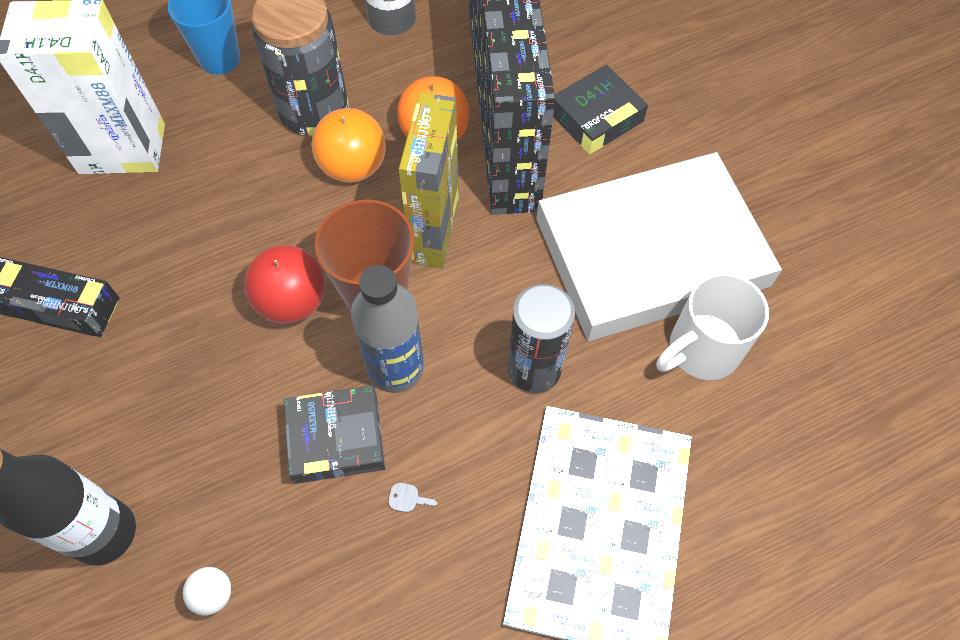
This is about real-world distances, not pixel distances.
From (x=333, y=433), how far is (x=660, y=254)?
1.214 ft

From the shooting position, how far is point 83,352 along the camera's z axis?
33.63 inches

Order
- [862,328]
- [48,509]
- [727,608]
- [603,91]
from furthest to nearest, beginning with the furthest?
[603,91] > [862,328] > [727,608] > [48,509]

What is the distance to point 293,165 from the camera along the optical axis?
95.7cm

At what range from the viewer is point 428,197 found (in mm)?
783

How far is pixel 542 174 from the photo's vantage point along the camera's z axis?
0.869 metres

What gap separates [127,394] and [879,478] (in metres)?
0.726

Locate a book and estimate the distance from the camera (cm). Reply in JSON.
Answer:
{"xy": [600, 531], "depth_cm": 76.8}

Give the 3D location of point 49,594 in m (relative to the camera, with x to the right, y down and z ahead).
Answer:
(-0.380, 0.242, 0.751)

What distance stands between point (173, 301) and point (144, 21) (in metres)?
0.400

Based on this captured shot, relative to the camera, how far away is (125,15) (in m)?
1.055

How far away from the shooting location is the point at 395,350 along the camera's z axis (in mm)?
749

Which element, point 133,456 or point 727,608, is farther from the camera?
point 133,456

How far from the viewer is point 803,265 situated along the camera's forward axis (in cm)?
90.4

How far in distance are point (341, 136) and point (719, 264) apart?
40.9cm

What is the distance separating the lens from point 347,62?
1.024 meters

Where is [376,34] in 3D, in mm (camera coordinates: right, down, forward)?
(-127, -350, 1044)

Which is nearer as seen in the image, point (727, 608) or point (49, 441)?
point (727, 608)

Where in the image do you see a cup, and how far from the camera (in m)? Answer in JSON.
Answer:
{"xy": [210, 37], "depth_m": 0.952}
